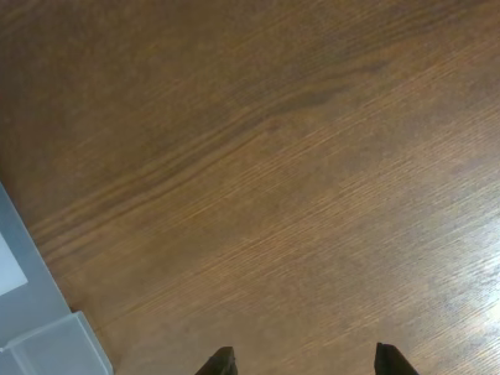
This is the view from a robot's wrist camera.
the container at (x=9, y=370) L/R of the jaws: Left
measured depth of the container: 35.4 centimetres
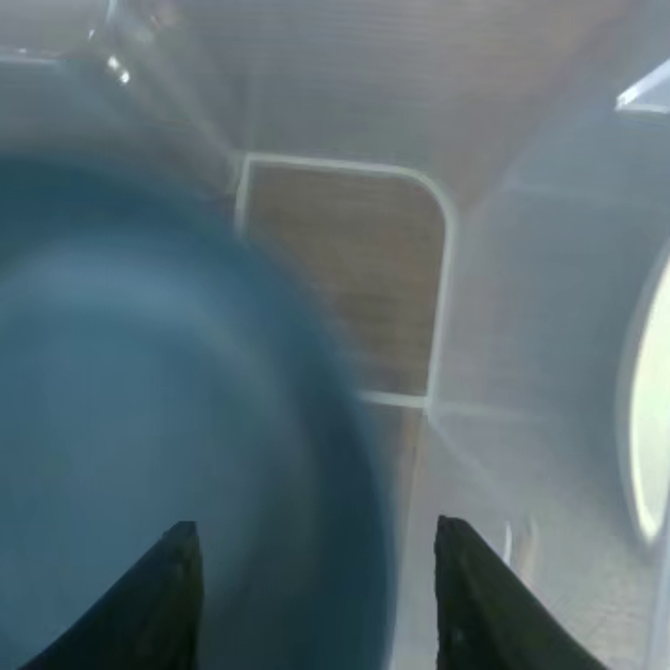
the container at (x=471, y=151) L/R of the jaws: Right
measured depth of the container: 19.8 centimetres
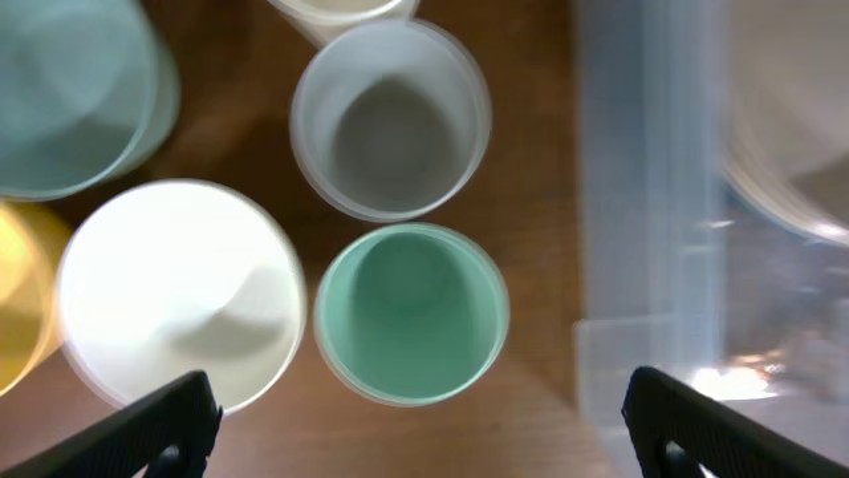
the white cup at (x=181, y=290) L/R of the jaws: Left
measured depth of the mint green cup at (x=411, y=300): 25.9 centimetres
